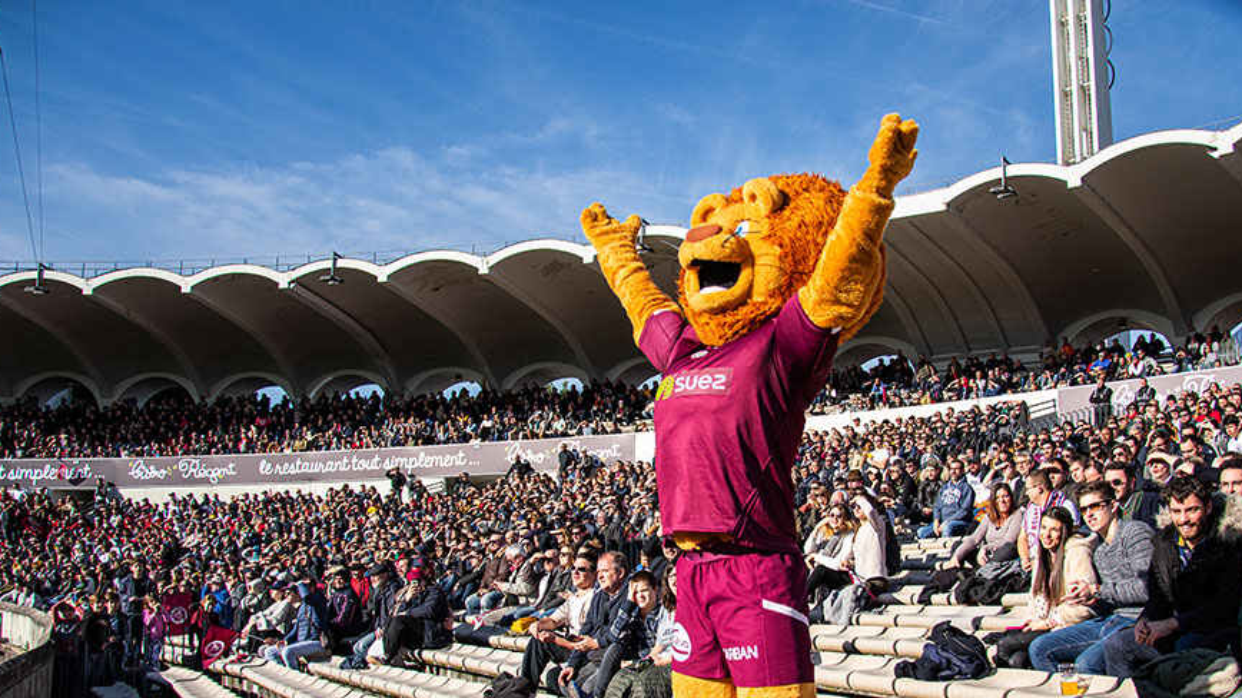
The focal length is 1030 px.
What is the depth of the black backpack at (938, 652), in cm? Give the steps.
Edges: (894, 667), (991, 667)
True size ≈ 36.1 cm
Size in pixels = 991 - 894 = 97 px
Distance from the camera = focal length * true size / size in pixels = 1030 * 36.1 / 97 = 383.3 cm
